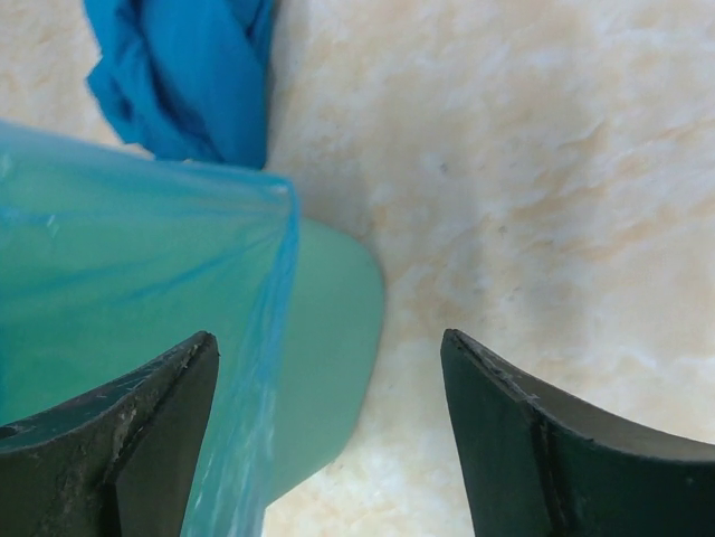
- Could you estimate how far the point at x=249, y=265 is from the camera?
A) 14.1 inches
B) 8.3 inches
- B) 8.3 inches
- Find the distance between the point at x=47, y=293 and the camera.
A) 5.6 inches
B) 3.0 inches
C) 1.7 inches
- A) 5.6 inches
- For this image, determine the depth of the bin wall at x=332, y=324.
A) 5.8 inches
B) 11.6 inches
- B) 11.6 inches
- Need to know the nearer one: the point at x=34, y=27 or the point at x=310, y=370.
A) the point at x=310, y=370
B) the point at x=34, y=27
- A) the point at x=310, y=370
